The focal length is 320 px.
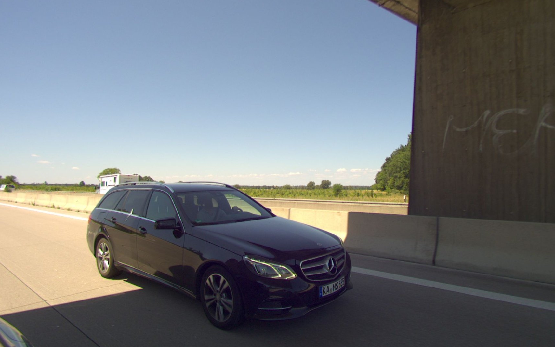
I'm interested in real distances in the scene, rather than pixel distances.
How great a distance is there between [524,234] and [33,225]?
14782mm

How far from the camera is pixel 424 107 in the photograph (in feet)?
22.6

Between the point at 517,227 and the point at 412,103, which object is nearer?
the point at 517,227

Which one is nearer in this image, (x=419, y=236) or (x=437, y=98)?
(x=419, y=236)

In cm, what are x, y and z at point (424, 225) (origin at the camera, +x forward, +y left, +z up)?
(607, -276, -95)

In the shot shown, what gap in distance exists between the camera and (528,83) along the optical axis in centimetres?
580

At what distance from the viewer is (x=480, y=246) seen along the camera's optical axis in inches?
212

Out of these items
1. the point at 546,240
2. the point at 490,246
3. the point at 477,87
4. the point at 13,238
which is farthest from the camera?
the point at 13,238

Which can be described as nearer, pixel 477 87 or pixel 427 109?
pixel 477 87

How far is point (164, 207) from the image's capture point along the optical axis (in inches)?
267

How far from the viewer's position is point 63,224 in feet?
40.0

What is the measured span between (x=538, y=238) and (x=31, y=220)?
17668 millimetres

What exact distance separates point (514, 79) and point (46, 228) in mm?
13740

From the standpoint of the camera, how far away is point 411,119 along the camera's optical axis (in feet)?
23.1

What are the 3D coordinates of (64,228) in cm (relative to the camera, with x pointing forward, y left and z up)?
(1110, 733, -186)

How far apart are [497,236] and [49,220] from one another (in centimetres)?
1599

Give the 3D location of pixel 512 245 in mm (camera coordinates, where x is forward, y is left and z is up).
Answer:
(5190, -3755, -1116)

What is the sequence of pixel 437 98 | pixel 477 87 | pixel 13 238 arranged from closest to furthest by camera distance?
pixel 477 87 < pixel 437 98 < pixel 13 238

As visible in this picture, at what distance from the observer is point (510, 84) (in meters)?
5.90

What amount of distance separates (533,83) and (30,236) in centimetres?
1267

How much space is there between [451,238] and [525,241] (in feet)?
3.42

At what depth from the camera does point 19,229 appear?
11.2m

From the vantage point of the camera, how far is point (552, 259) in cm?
482
